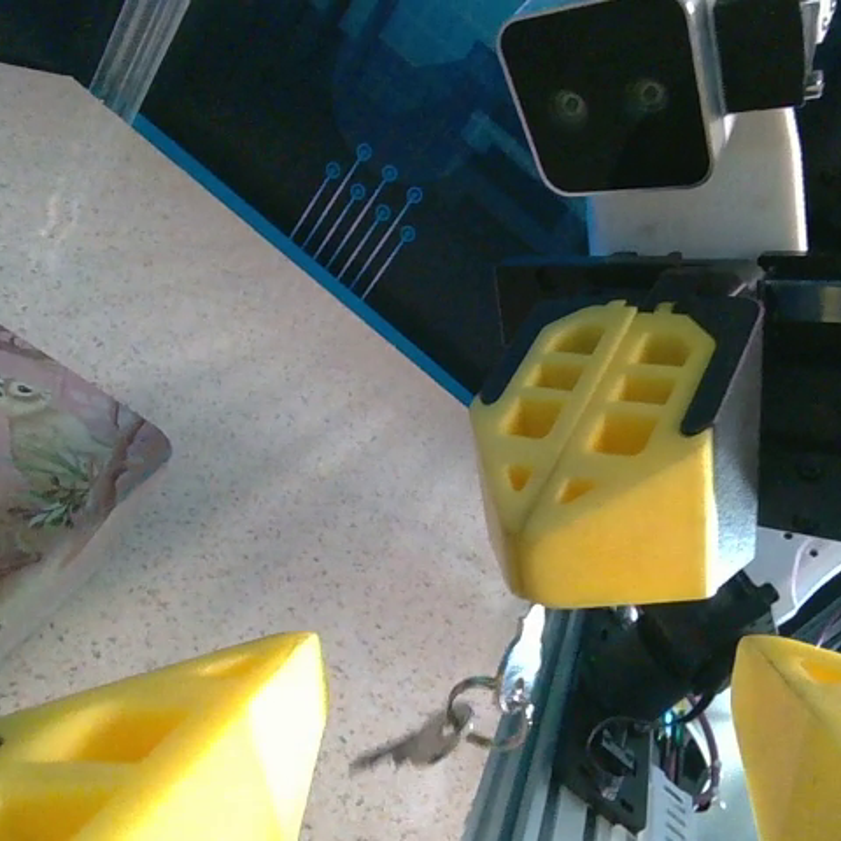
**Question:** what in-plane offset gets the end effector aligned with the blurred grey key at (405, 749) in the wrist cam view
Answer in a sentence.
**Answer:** To aim the arm at the blurred grey key at (405, 749), jog it 6.6 cm to the left and 25.3 cm down.

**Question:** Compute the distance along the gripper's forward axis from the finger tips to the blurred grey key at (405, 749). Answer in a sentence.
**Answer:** To be level with the blurred grey key at (405, 749), the gripper must still advance 17.7 cm.

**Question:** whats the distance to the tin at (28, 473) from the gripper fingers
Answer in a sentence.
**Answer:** From the end effector fingertips to the tin at (28, 473) it is 23.5 cm.

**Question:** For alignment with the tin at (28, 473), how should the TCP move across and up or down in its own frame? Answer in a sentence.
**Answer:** Aligning the claw with the tin at (28, 473) in the end effector's frame takes 18.2 cm to the left and 5.6 cm down.

